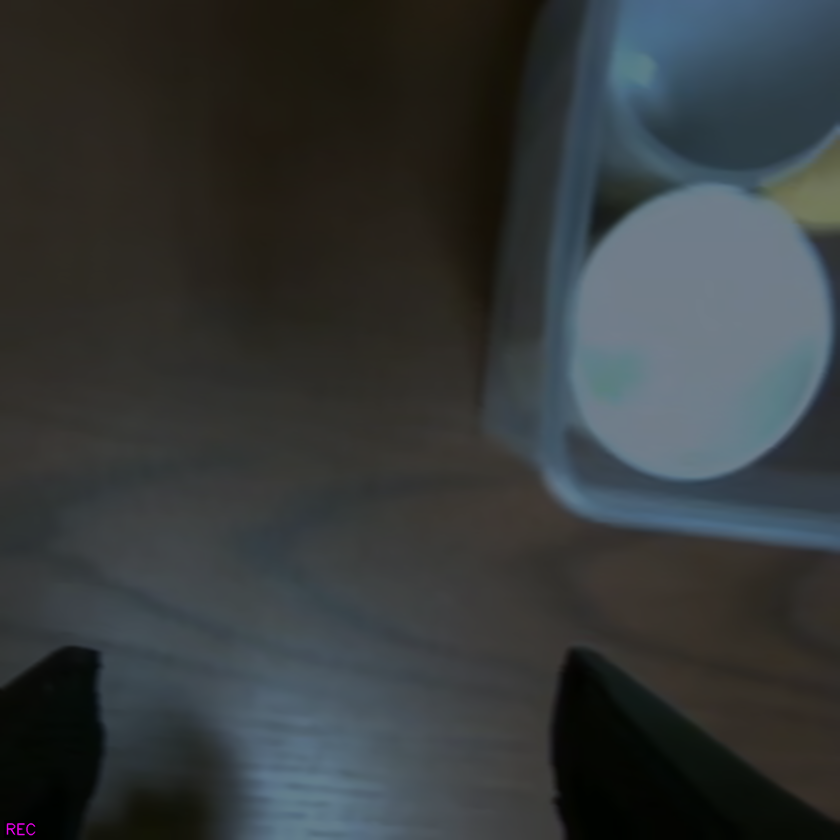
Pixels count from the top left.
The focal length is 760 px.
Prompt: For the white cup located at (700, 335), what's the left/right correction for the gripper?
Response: right: 100 mm

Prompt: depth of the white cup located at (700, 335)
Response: approximately 201 mm

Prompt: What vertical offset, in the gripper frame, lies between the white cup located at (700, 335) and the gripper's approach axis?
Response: up: 5 mm

